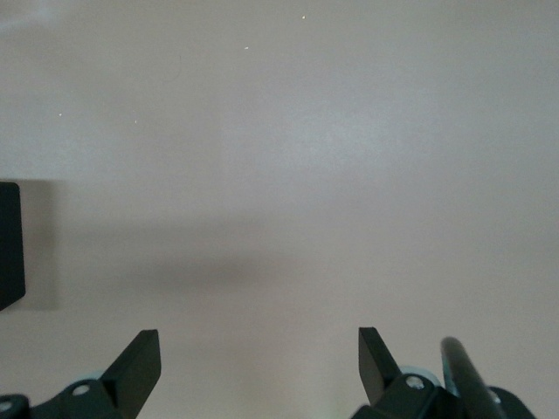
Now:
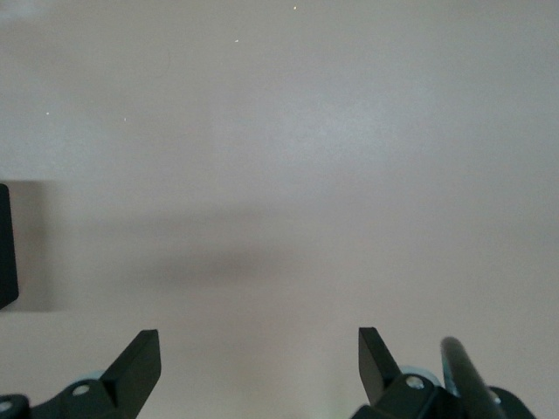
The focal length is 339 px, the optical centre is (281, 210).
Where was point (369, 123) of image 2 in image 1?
[373, 130]
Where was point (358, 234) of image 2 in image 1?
[361, 238]
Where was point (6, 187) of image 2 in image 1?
[17, 186]
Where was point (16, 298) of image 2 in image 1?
[21, 296]
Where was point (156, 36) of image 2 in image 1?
[169, 42]
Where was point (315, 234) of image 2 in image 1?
[319, 237]
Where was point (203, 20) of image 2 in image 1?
[214, 27]
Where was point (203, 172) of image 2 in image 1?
[210, 174]
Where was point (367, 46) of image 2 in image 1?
[372, 56]
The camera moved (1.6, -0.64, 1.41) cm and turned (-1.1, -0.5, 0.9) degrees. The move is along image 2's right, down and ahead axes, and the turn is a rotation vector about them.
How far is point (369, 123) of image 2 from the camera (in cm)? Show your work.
Same point in image 1: (373, 130)
Lens distortion: small
Without the rotation = (373, 130) rotated by (1.1, 0.5, -0.9) degrees = (375, 121)
Disparity in x = 375 - 369 = 6 px, too small to triangulate
Estimated depth ≈ 59.8 cm
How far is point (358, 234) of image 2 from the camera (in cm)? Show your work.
Same point in image 1: (361, 238)
Lens distortion: small
Without the rotation = (361, 238) rotated by (1.1, 0.5, -0.9) degrees = (364, 230)
Disparity in x = 364 - 358 = 6 px, too small to triangulate
Estimated depth ≈ 62.4 cm
